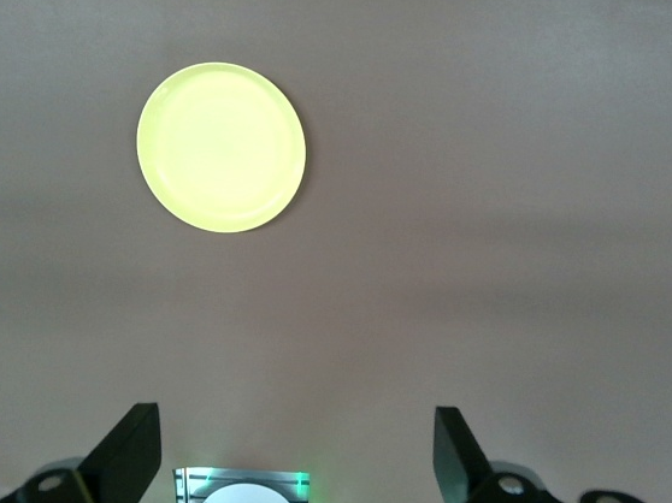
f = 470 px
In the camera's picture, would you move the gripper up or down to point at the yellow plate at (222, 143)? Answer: Up.
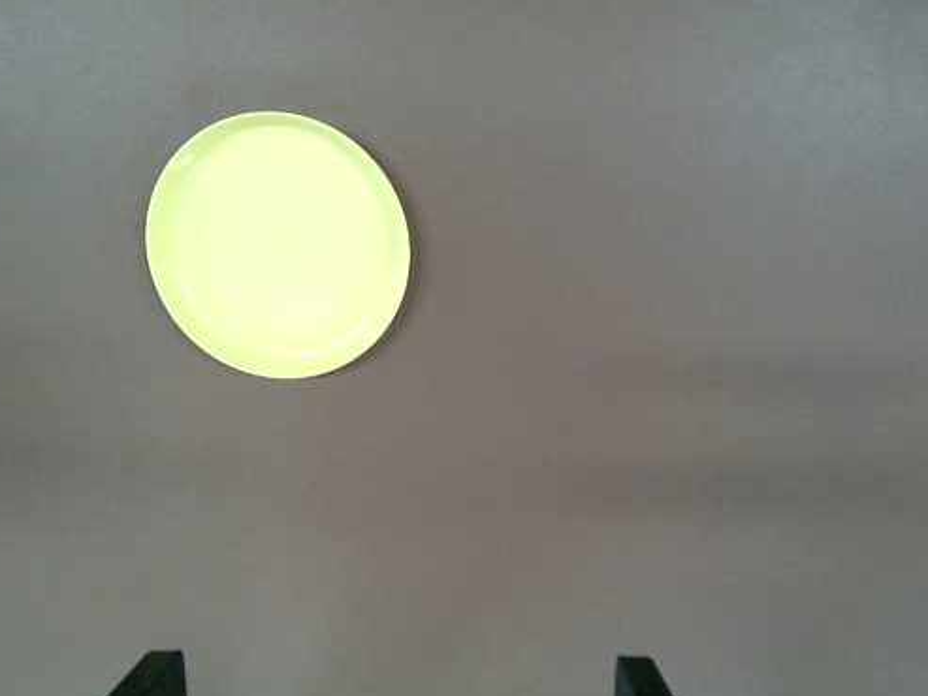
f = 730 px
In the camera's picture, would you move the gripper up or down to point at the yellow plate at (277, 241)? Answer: Up.
